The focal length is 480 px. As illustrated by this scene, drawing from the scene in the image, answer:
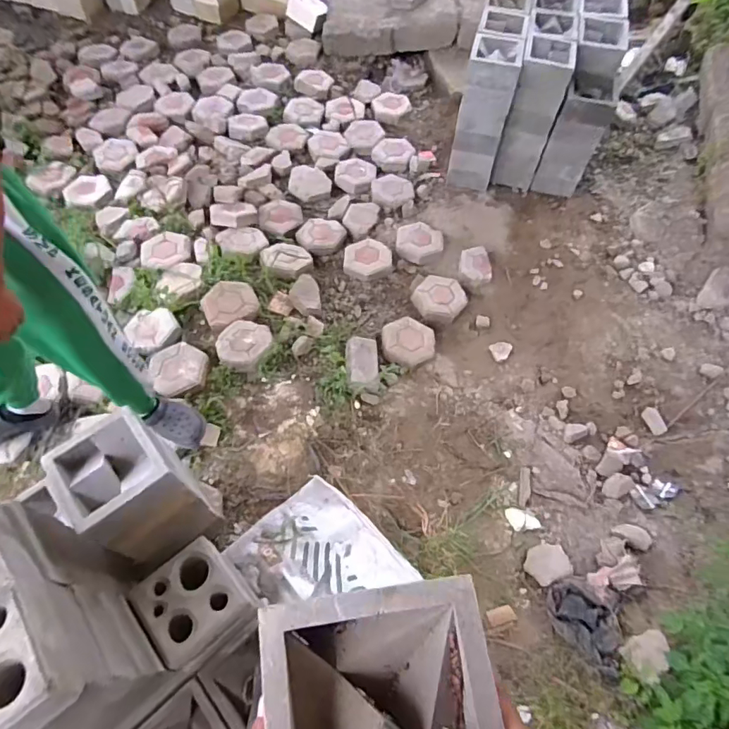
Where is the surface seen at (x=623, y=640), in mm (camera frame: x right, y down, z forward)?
(666, 710, 1241)

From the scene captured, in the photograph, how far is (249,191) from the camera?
225.4cm

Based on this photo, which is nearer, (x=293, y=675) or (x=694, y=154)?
(x=293, y=675)

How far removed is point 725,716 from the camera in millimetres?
1054

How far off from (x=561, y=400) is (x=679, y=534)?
0.540 meters

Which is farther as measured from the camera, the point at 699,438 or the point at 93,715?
the point at 699,438

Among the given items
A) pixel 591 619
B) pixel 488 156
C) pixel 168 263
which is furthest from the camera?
pixel 488 156

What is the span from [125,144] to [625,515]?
106.38 inches

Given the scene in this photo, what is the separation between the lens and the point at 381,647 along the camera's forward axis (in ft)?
1.492

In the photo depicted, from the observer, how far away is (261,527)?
1463 mm

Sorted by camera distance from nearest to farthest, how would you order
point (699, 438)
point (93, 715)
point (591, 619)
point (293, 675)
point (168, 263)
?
1. point (293, 675)
2. point (93, 715)
3. point (591, 619)
4. point (699, 438)
5. point (168, 263)

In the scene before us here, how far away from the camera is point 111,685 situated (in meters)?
0.854

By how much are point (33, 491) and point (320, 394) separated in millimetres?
847

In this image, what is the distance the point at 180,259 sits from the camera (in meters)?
2.011

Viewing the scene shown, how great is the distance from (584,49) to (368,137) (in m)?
1.031

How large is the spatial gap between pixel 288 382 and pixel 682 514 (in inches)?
52.74

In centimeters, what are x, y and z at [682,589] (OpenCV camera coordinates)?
(87.6, 62.0, 132.9)

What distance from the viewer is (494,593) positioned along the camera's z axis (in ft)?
4.475

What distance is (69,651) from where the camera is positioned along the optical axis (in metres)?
0.765

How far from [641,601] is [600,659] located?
0.205 m

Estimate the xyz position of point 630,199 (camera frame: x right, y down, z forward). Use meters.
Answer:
(1.257, -0.781, 2.280)

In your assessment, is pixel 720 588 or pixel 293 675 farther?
pixel 720 588

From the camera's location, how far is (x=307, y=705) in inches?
17.02
